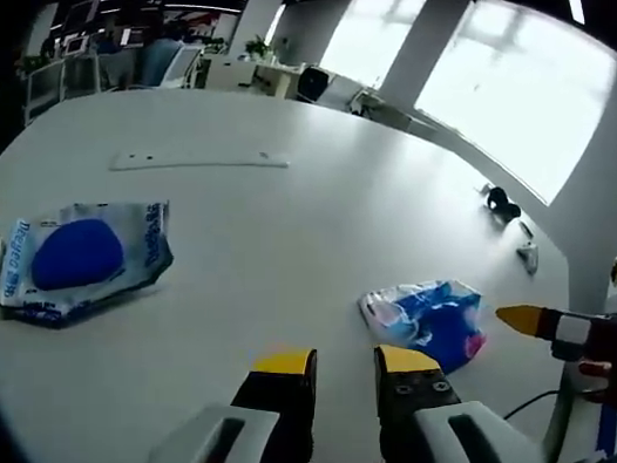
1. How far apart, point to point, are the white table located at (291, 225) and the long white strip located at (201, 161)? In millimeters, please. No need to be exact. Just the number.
185
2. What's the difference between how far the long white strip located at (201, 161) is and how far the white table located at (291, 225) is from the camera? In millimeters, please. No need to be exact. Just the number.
51
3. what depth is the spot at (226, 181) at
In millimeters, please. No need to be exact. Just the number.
326
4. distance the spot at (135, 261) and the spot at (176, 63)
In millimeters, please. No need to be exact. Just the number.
1976
